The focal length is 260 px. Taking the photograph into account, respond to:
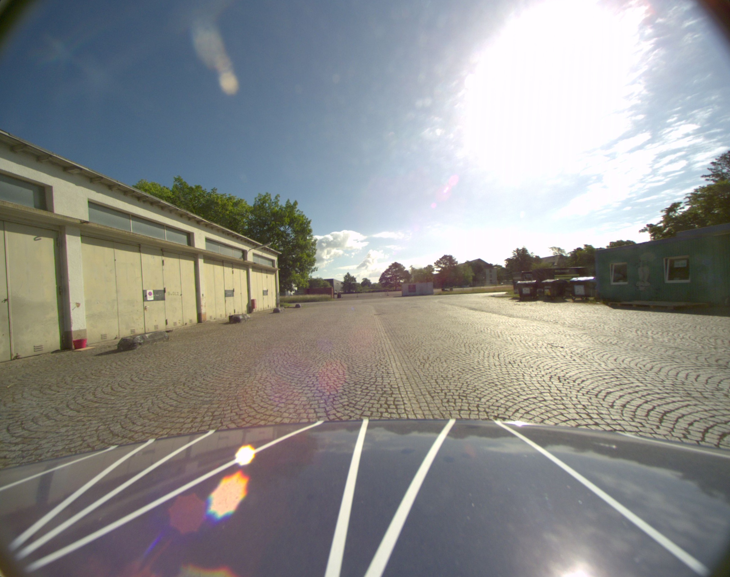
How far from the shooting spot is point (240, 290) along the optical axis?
18316 millimetres

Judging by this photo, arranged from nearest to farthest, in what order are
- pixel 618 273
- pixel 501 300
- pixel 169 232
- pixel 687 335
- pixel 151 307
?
pixel 687 335, pixel 151 307, pixel 169 232, pixel 618 273, pixel 501 300

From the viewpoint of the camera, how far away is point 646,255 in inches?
490

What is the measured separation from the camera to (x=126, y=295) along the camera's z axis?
961cm

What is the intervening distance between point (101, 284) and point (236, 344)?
5285mm

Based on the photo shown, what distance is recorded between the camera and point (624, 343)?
6.52 metres

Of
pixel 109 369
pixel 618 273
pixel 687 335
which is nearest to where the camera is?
pixel 109 369

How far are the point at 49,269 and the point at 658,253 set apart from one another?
76.3 ft

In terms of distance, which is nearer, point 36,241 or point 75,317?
point 36,241

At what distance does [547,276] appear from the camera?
2049 cm

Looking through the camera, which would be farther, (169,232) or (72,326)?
(169,232)

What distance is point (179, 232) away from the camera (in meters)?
12.7

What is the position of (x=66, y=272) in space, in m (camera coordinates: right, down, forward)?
(-8.97, -0.56, 7.66)

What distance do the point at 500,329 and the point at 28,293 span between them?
13834mm

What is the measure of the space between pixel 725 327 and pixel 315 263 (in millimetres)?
31577

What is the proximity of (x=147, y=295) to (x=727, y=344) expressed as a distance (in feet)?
58.4

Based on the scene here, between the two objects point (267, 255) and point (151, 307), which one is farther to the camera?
point (267, 255)

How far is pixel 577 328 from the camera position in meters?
8.57

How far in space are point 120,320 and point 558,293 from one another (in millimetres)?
23822

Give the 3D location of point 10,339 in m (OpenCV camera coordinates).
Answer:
(-9.00, 1.22, 6.49)

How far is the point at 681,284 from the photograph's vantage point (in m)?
11.3

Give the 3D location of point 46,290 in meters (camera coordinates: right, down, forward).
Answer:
(-9.10, -0.03, 7.29)

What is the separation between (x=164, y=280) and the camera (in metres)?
11.5
